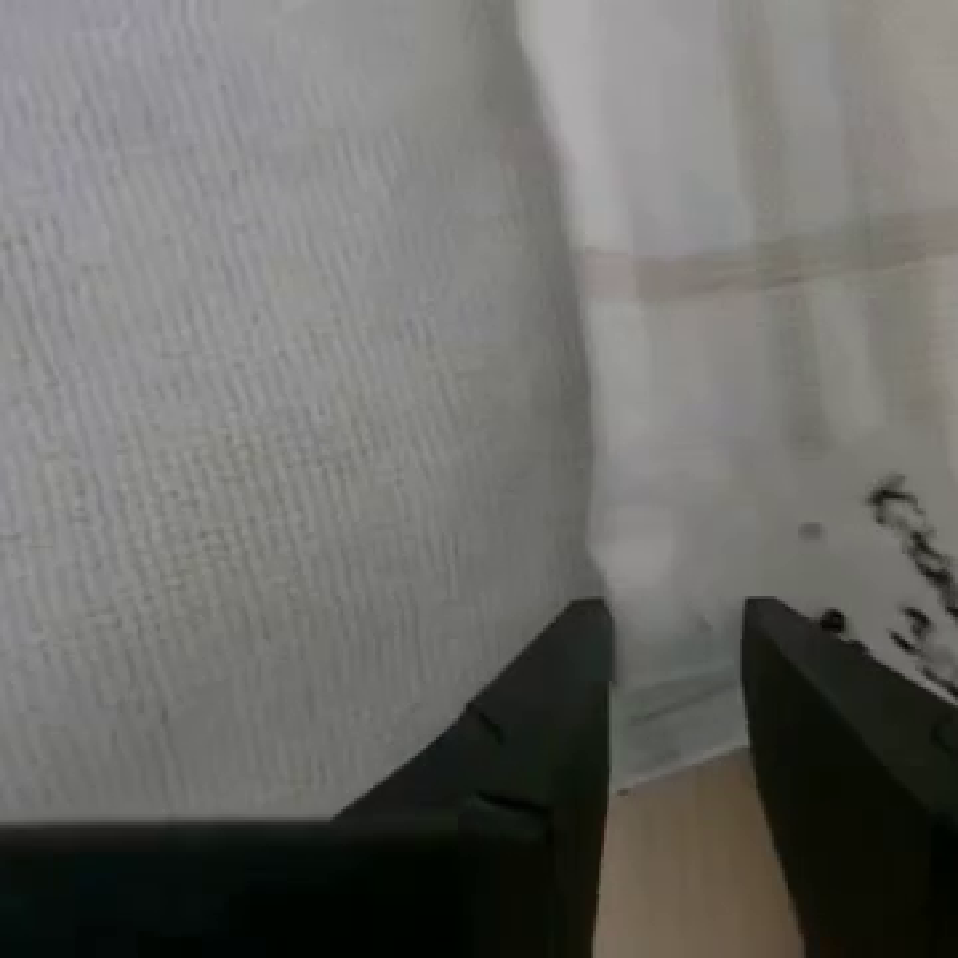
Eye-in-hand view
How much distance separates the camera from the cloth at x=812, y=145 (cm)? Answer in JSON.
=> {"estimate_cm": 12.6}
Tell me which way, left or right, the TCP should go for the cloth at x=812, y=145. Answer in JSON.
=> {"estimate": "right"}
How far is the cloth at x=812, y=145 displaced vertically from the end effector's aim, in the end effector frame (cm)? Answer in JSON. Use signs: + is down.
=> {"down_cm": -5.8}
